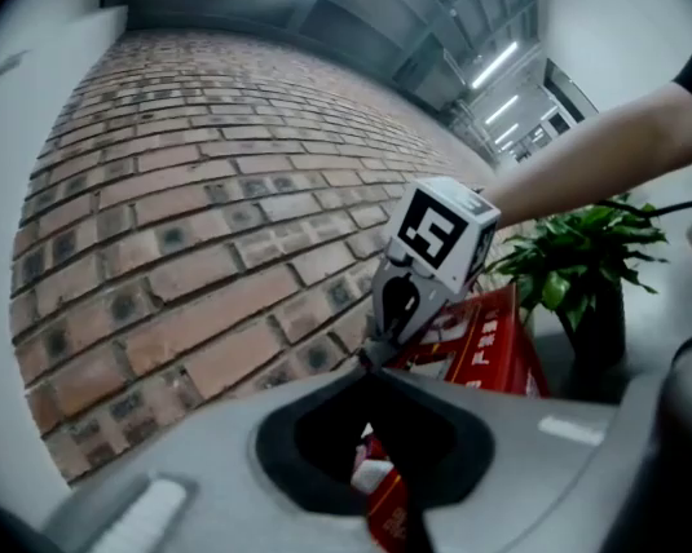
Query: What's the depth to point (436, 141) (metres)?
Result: 1.397 m
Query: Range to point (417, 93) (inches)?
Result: 78.3 in
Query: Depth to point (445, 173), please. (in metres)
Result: 1.008 m
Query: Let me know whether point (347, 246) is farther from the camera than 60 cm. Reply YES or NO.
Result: NO
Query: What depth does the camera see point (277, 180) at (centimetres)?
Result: 35.1 cm
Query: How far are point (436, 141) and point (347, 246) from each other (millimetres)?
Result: 1714 mm
